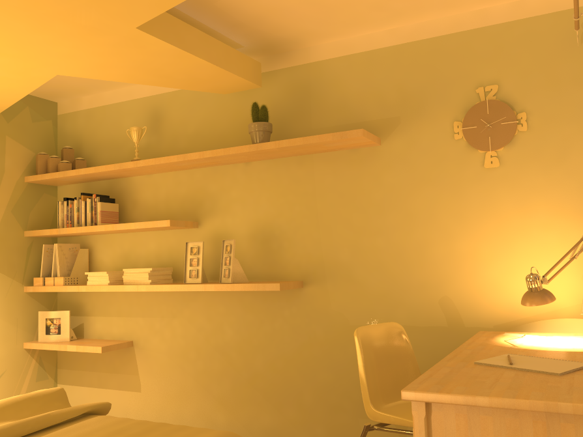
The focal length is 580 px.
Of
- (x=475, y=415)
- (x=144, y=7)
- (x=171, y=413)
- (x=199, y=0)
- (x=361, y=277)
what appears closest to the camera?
(x=475, y=415)

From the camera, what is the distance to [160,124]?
4027mm

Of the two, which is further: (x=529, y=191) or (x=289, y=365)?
(x=289, y=365)

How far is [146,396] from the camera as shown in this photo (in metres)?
3.96

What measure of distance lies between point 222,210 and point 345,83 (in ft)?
3.68

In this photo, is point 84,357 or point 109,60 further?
point 84,357

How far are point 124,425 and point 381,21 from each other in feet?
7.96

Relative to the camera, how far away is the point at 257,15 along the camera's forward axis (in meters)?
3.05

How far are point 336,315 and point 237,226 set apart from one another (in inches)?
33.7

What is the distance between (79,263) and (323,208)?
74.6 inches

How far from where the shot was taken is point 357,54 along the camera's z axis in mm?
3388

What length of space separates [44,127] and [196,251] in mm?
1738

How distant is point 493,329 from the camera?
9.77 feet

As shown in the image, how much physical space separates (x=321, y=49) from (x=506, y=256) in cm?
161

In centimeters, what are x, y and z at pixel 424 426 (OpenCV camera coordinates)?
(37, 59, 165)

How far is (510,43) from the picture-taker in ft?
9.88

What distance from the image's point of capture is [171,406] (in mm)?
3855

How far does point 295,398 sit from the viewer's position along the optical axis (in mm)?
3453

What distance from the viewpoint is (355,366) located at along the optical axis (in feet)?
10.8

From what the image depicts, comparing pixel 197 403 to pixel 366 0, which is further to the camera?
pixel 197 403

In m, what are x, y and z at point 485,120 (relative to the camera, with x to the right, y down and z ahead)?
(1.01, -0.51, 3.03)

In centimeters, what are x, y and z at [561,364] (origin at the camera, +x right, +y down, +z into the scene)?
(89, 48, 193)

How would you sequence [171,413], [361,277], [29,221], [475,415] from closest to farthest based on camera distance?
[475,415]
[361,277]
[171,413]
[29,221]
